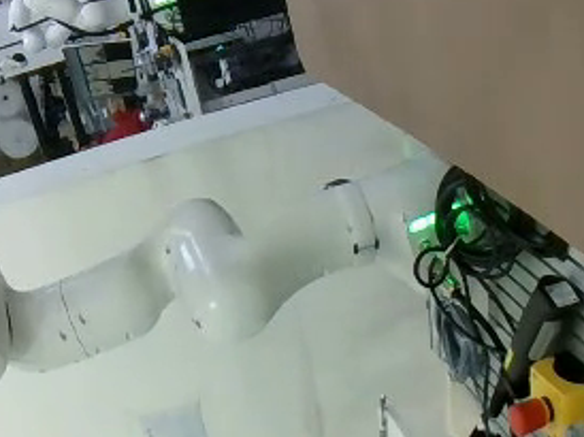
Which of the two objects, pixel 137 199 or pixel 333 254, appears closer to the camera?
pixel 333 254

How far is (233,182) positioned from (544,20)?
1.479 m

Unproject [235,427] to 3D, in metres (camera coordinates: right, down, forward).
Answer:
(-0.166, 0.631, 2.272)

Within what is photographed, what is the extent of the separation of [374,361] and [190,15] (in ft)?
4.906

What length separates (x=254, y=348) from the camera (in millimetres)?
2194

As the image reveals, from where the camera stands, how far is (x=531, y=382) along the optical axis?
2.652 feet

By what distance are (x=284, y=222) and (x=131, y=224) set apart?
101.1cm

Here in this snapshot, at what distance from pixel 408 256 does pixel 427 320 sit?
4.493 feet

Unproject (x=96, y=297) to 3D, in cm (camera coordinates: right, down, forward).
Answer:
(-23.6, 9.4, 91.0)

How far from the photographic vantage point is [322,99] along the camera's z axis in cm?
201.7

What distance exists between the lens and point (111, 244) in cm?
190.3

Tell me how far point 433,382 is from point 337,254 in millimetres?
1631

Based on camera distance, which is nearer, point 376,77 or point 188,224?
point 376,77

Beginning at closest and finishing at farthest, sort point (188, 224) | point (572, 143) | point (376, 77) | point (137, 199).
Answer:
point (572, 143) → point (376, 77) → point (188, 224) → point (137, 199)

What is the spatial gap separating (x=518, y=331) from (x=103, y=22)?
7.519ft

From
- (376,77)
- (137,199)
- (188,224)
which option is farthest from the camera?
(137,199)

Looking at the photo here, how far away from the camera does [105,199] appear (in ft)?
6.092

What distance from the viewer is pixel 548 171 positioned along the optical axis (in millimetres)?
556

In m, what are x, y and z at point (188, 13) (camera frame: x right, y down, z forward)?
(-0.381, -0.798, 2.908)

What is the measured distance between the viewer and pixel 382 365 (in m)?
2.370

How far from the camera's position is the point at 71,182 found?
1819mm

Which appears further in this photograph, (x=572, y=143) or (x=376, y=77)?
(x=376, y=77)

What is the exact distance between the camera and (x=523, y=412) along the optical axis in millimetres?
787
